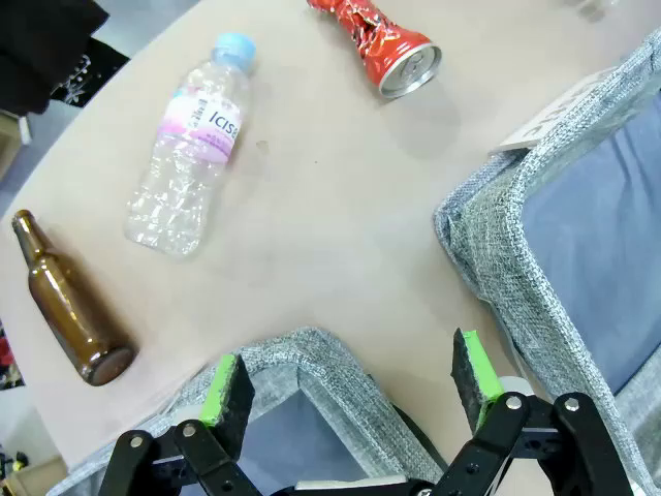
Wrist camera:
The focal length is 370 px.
viewer distance to the table at <341, 207> - 25.7cm.
further back: pixel <103, 188> or pixel <369, 452> - Pixel <103, 188>.
pixel <366, 312> depth estimate - 24.8cm.
which farther pixel <611, 198> vs pixel <83, 419> - Pixel <83, 419>.
